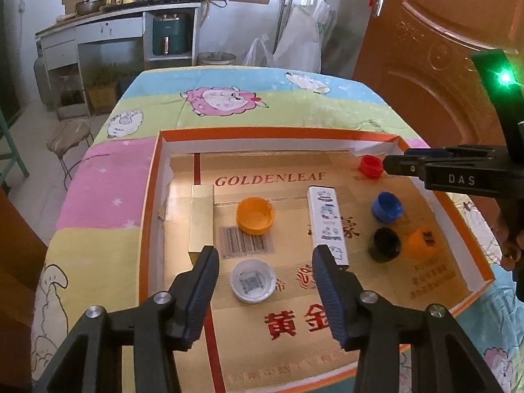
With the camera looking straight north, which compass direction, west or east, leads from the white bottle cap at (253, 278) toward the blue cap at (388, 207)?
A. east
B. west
A.

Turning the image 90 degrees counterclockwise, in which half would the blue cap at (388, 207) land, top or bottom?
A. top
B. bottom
A.

